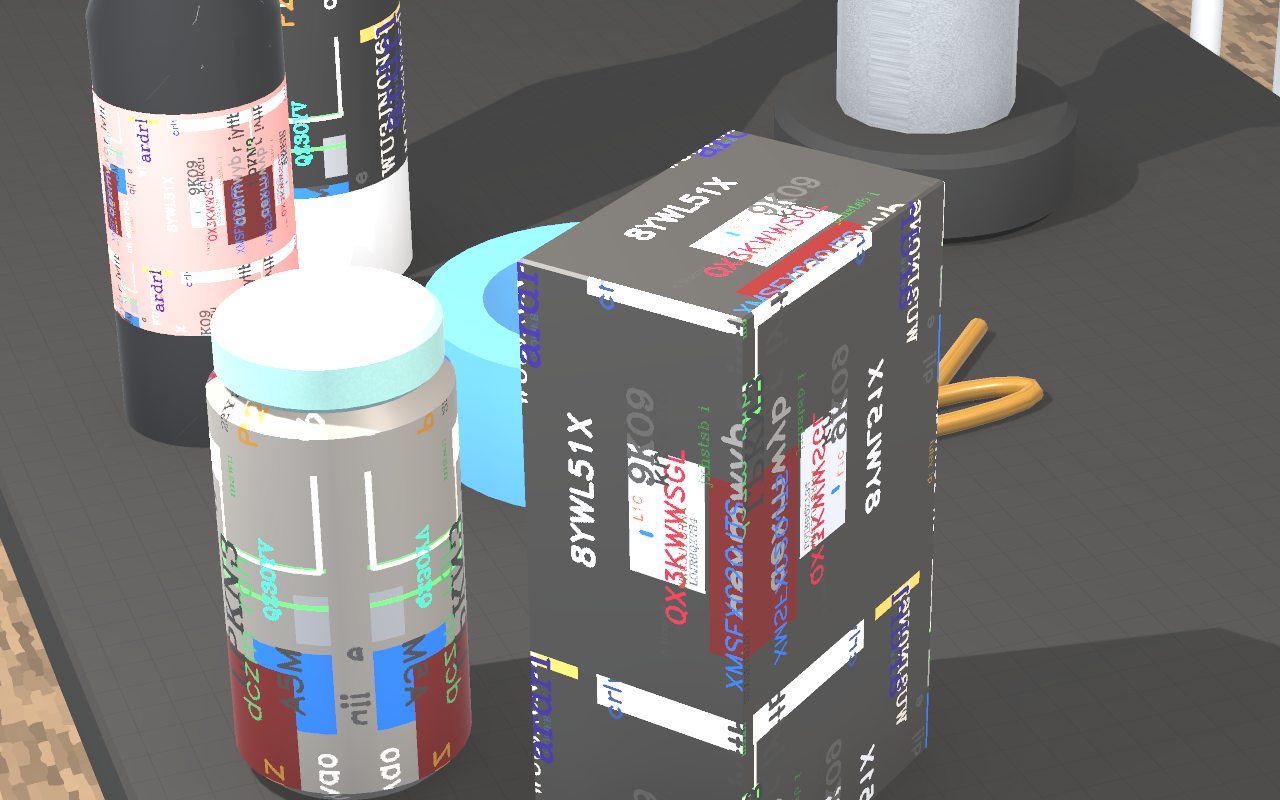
the jar at (340, 530) distance from the box at (733, 479): 11.7 centimetres.
the point at (480, 331) depth beyond the box at (733, 479): 25.0 centimetres.
straight-line distance the point at (1196, 113) to the point at (1032, 19): 12.0 centimetres.
the point at (1032, 19) minus the jar at (340, 530) depth: 55.6 centimetres.
camera range to the point at (1159, 176): 121.1 centimetres.
closer: the point at (890, 681) or the point at (1196, 113): The point at (890, 681).
estimated depth of the point at (233, 285): 100.5 centimetres.
lens-to-point at (426, 585) distance: 82.5 centimetres.
